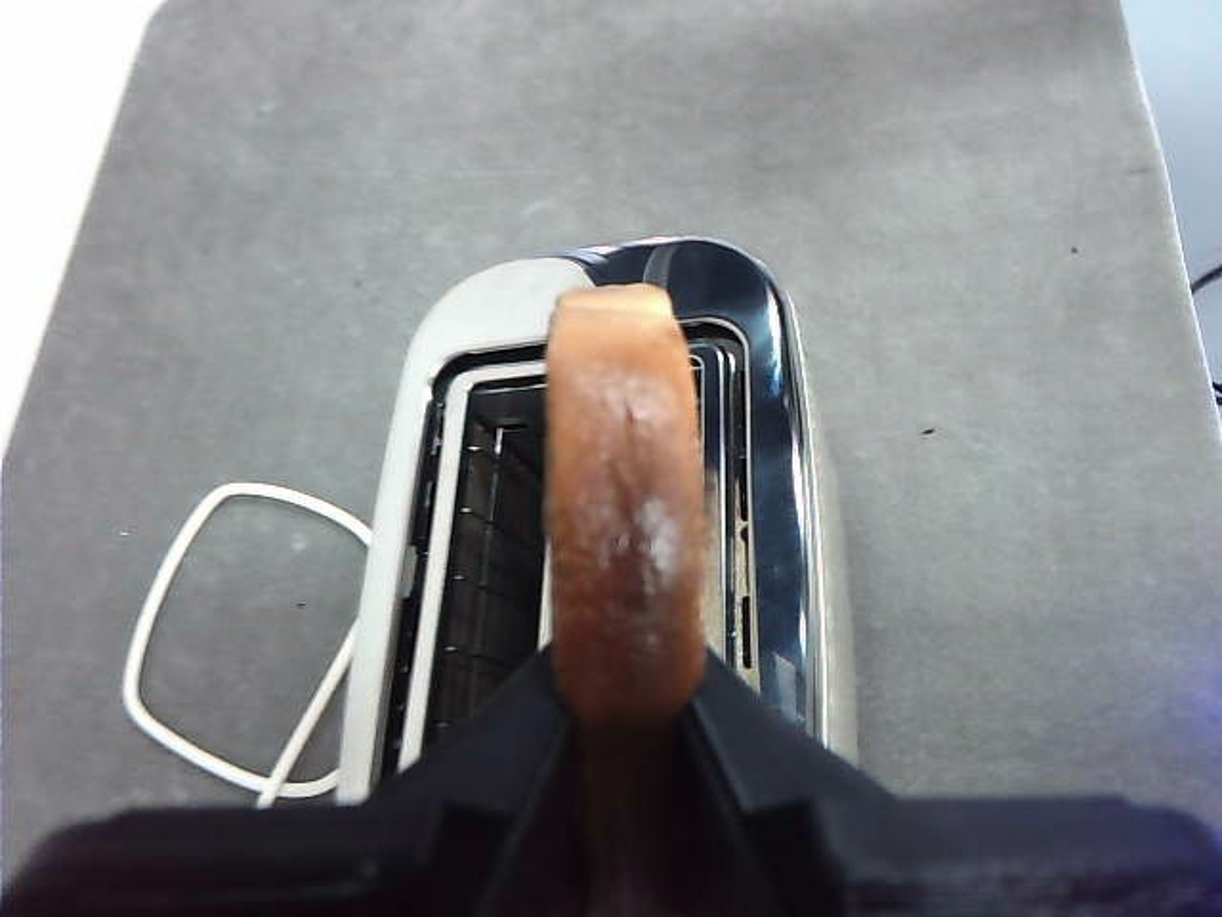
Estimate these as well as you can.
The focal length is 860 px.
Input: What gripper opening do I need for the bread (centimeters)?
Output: 1.7 cm.
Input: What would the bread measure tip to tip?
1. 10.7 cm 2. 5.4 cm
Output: 2. 5.4 cm
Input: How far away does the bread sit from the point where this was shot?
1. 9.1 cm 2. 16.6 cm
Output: 1. 9.1 cm
